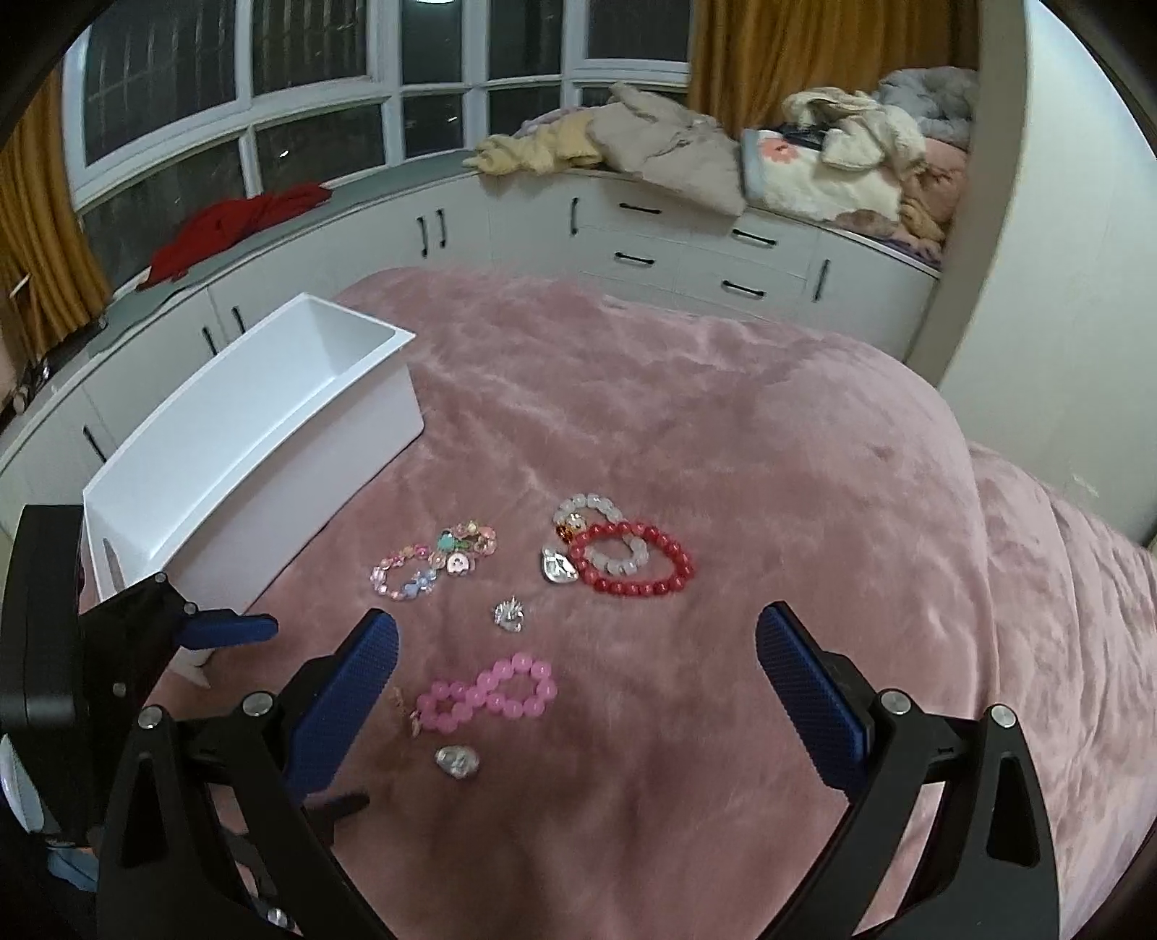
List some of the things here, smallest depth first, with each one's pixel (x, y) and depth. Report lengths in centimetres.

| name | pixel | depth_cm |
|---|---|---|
| white plastic box | [223, 485] | 19.8 |
| silver charm | [460, 762] | 19.8 |
| pink bead bracelet | [446, 706] | 22.1 |
| silver charm | [508, 614] | 25.7 |
| red bead bracelet | [685, 569] | 26.6 |
| silver charm | [457, 564] | 27.9 |
| silver charm | [557, 567] | 28.0 |
| colorful bead bracelet | [456, 551] | 28.3 |
| white bead bracelet | [568, 520] | 30.3 |
| beige blanket | [652, 138] | 94.5 |
| yellow cloth | [564, 143] | 104.6 |

